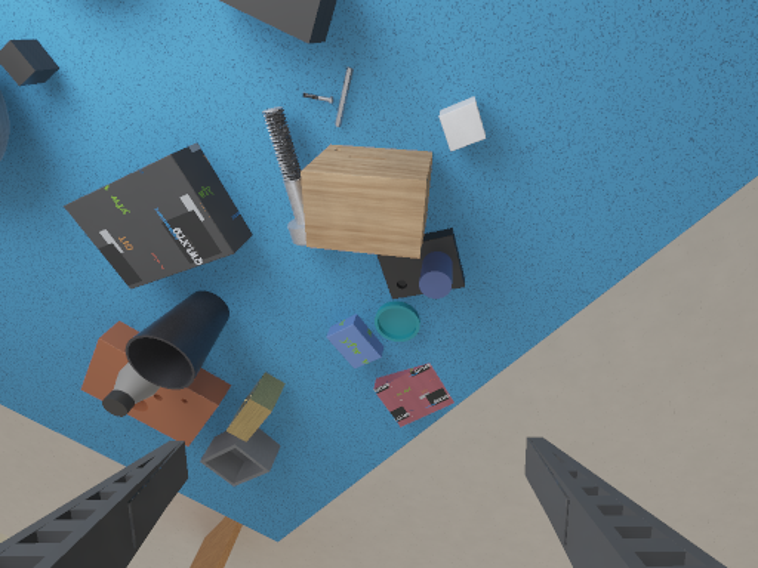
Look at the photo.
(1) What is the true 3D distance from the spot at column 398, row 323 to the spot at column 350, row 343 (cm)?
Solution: 6
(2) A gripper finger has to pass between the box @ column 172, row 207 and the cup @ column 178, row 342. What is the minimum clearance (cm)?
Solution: 4
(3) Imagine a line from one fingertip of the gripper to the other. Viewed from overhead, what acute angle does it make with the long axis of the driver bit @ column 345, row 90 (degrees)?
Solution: 73
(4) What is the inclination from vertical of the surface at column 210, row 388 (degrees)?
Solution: 0
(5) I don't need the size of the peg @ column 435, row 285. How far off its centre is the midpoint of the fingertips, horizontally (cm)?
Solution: 9
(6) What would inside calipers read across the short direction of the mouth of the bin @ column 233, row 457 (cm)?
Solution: 6
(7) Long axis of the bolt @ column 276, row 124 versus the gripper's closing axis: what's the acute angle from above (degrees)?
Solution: 80
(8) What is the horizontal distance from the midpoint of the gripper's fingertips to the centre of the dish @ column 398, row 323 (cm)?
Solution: 18
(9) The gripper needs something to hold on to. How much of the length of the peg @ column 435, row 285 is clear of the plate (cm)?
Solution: 4
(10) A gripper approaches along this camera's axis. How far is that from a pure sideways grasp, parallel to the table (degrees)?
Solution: 56
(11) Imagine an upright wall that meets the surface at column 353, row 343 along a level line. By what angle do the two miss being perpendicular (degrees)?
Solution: 0
